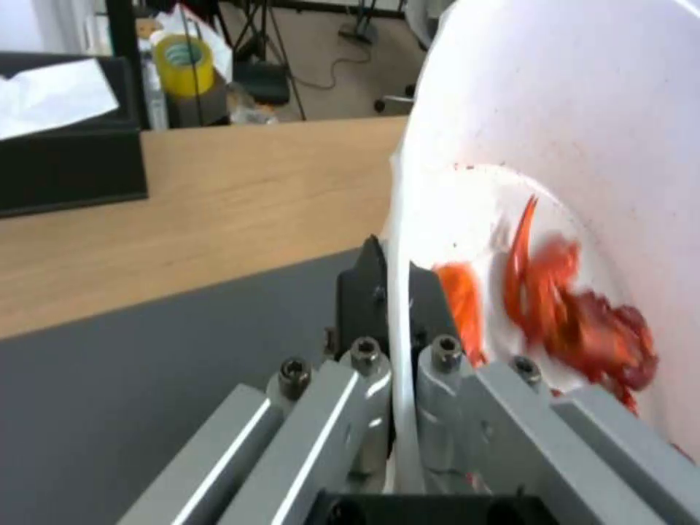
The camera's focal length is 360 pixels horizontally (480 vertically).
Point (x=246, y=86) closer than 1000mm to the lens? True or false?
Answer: False.
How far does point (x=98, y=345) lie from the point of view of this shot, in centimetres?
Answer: 38.4cm.
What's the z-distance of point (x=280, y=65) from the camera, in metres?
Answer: 2.074m.
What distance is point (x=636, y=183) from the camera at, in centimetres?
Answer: 20.3cm.
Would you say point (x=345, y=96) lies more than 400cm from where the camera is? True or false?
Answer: False.
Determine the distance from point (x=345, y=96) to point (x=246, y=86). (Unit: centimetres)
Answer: 71.1cm.
